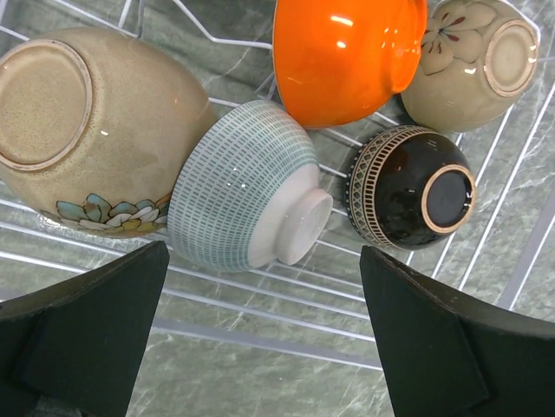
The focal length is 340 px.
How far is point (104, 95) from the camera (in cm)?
14.2
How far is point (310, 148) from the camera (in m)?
0.198
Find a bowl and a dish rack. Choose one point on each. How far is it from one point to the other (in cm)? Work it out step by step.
Bowl: pixel (411, 187), depth ≈ 25.1 cm
Dish rack: pixel (303, 308), depth ≈ 34.0 cm
Gap in the image plane ≈ 13.6 cm
Depth gap = 34.0 − 25.1 = 8.9 cm
Total distance = √(gap in the image plane² + depth gap²) = √(13.6² + 8.9²) = 16.3 cm
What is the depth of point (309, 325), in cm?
34.4
